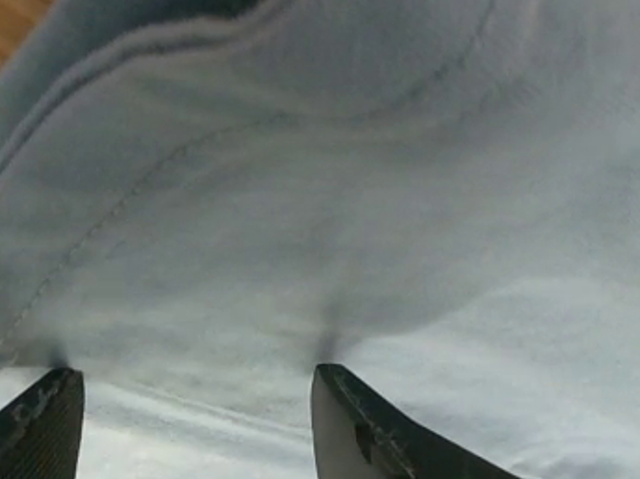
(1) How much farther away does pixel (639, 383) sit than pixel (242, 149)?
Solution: ~85 mm
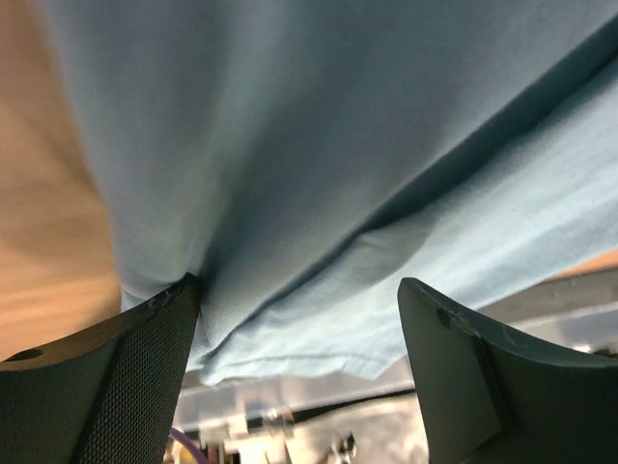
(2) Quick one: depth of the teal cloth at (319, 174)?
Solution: ~99 mm
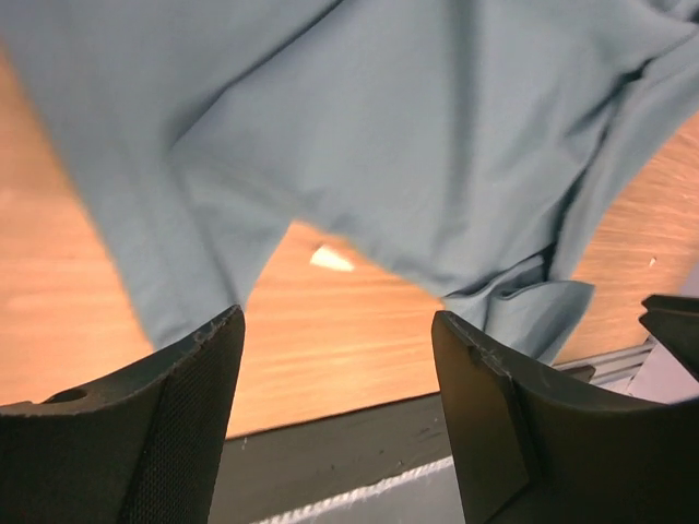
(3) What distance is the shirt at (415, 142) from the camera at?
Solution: ~263 mm
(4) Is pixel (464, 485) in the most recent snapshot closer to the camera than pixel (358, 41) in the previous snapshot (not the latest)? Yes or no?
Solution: no
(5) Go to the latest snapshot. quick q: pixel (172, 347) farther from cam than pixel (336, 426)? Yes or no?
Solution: no
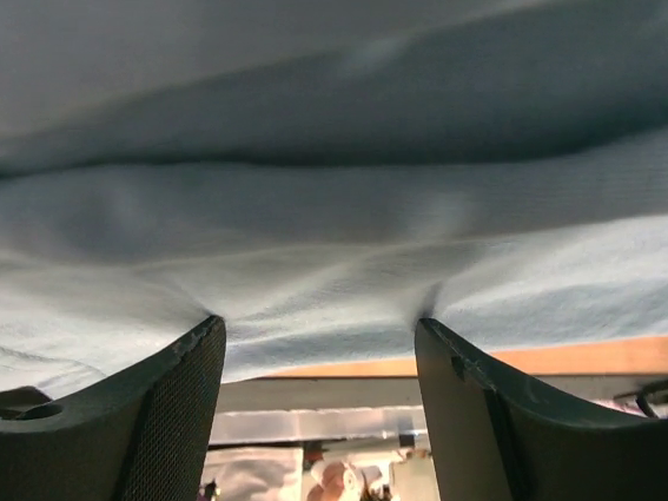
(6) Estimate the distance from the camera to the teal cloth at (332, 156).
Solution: ~97 mm
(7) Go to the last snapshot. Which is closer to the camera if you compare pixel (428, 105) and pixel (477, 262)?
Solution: pixel (428, 105)
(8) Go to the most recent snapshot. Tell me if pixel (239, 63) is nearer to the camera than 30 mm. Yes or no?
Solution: no
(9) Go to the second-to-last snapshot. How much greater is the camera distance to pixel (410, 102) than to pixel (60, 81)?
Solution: ~86 mm
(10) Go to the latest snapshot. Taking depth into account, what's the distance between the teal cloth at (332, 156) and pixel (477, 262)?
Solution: ~52 mm
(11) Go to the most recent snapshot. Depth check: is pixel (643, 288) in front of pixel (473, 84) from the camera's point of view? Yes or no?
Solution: no
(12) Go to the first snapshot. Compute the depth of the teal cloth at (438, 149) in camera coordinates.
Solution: ~113 mm
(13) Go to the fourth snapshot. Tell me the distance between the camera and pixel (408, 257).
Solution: ~118 mm
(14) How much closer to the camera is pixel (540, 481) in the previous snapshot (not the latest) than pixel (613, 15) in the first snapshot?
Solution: 29 mm
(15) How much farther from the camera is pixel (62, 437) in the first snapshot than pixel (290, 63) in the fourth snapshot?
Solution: 40 mm
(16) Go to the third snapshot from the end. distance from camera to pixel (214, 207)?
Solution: ~109 mm
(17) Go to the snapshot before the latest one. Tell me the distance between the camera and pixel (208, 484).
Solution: ~109 mm
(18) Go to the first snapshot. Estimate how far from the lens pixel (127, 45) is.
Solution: ~87 mm
